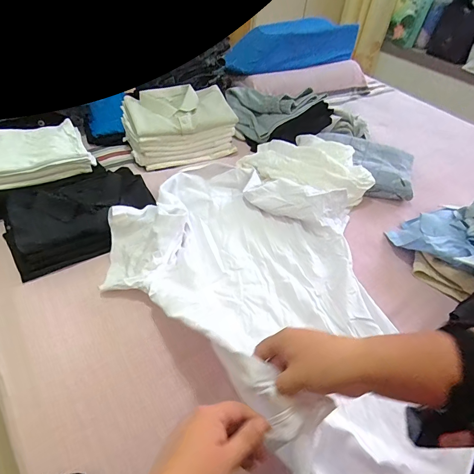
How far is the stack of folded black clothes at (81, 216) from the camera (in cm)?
75.4
